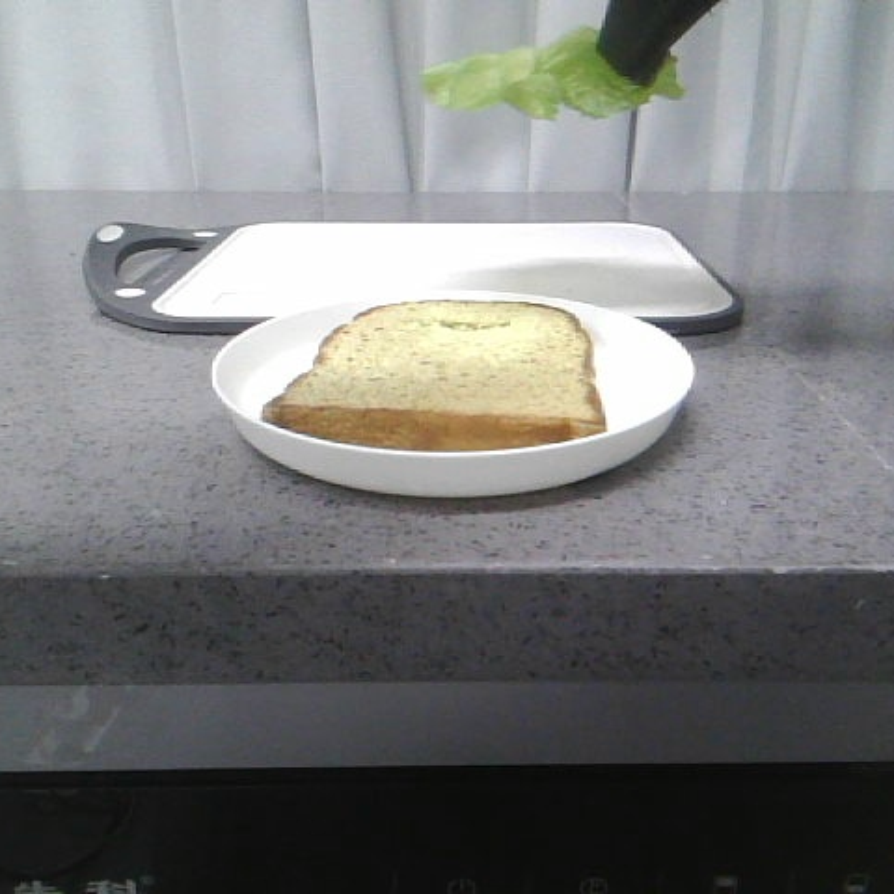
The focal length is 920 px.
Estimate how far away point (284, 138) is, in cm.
82.6
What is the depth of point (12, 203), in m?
0.86
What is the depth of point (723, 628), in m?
0.27
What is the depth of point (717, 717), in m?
0.31
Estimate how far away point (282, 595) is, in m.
0.26
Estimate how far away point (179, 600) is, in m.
0.26
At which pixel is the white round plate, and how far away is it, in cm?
(647, 380), 37.7 cm
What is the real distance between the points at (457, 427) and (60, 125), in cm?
70.5
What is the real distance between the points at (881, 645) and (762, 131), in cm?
69.6
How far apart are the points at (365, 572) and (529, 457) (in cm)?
6.1
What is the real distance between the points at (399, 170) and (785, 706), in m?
0.66
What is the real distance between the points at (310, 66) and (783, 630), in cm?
70.6
